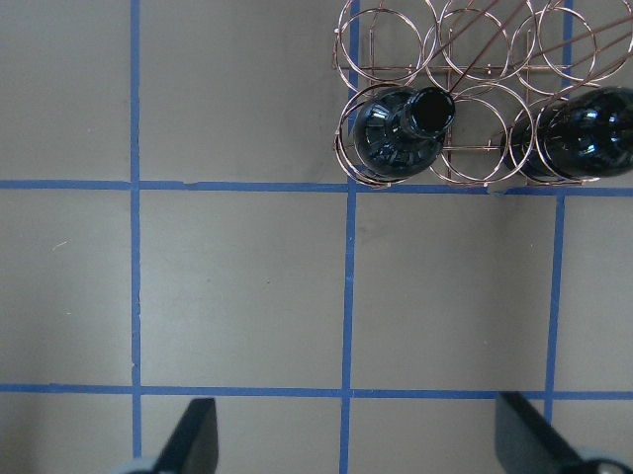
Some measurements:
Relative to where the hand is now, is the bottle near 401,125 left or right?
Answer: Right
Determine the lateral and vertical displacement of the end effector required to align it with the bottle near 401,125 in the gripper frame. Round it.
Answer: Right by 4 cm and up by 12 cm
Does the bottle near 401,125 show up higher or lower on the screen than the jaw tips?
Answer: Higher
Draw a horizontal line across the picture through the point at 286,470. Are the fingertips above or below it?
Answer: Above
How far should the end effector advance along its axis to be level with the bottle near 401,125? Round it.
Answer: 15 cm
